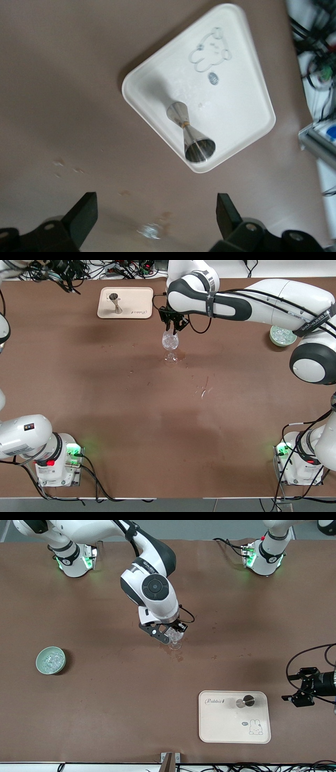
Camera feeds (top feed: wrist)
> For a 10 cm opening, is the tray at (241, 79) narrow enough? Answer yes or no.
no
